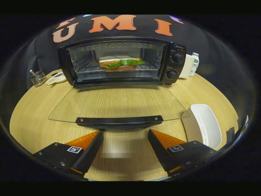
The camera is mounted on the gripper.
Of the white container at (x=187, y=66) and the black toaster oven at (x=122, y=61), the more remote from the camera is the white container.
In camera coordinates, the small dish at (x=54, y=80) has a depth of 330 millimeters.
From the viewpoint of this photo, pixel (x=156, y=76) is 273 millimeters away.
Pixel (x=144, y=139) lies at roughly 150 millimeters from the camera.
The estimated distance from pixel (x=144, y=139) to the white container at (x=187, y=66) is 383 millimeters.
